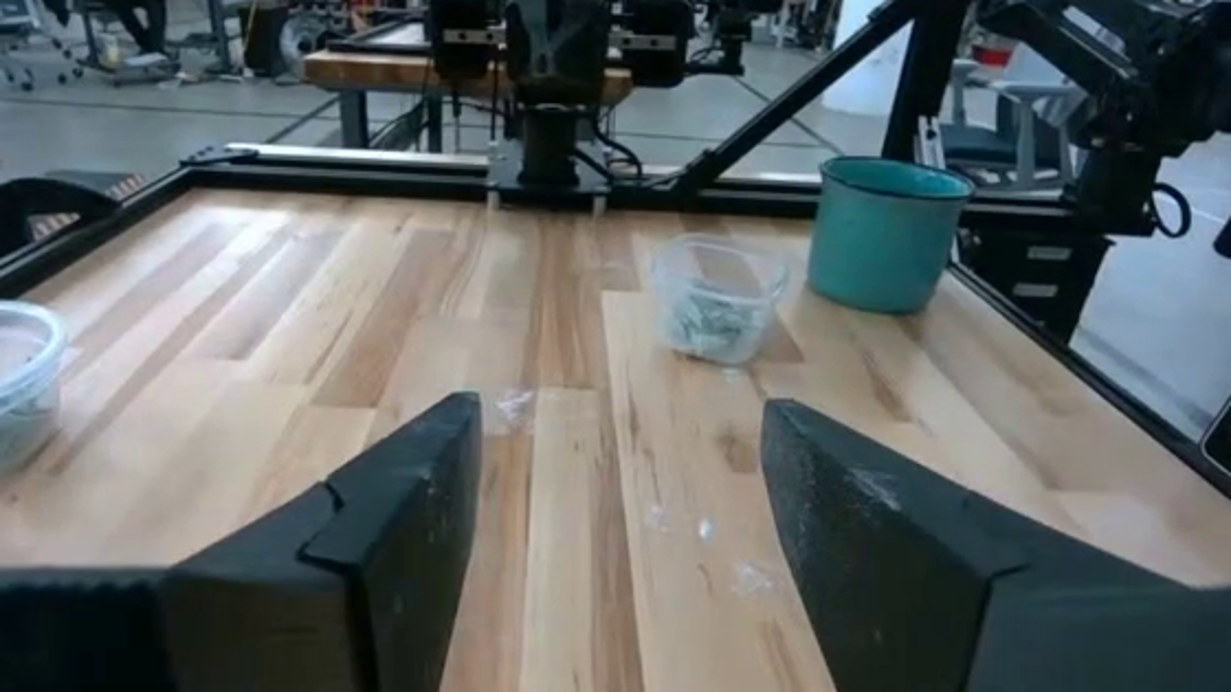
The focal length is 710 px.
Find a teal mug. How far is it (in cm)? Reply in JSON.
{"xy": [893, 203], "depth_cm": 50.6}
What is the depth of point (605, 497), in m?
0.344
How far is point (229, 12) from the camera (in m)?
4.411
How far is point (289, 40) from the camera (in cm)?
421.5
